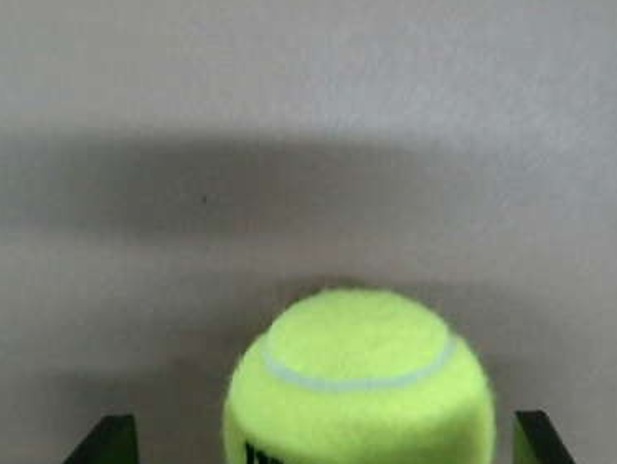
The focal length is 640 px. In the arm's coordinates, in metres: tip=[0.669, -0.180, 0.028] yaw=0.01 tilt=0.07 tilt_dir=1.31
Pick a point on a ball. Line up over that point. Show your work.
Ball: at (360, 433)
Spot straight below the gripper: (326, 428)
Gap right in the picture ≈ 0.008 m
Gap up in the picture ≈ 0.010 m
Picture right, in the arm's axes = (cos(yaw), sin(yaw)) = (cos(0.01), sin(0.01)) = (1.000, 0.010)
Picture up, in the arm's axes = (-sin(yaw), cos(yaw)) = (-0.010, 1.000)
Move = gap right · picture right + gap up · picture up = 0.008 · (1.000, 0.010) + 0.010 · (-0.010, 1.000) = (0.008, 0.010) m
Target = tip + move = (0.669, -0.180) + (0.008, 0.010) = (0.677, -0.170) m
Length of the move = √(0.008² + 0.010²) = 0.013 m
Lined up before the move (within 0.02 m)? 0.013 < 0.02, so yes
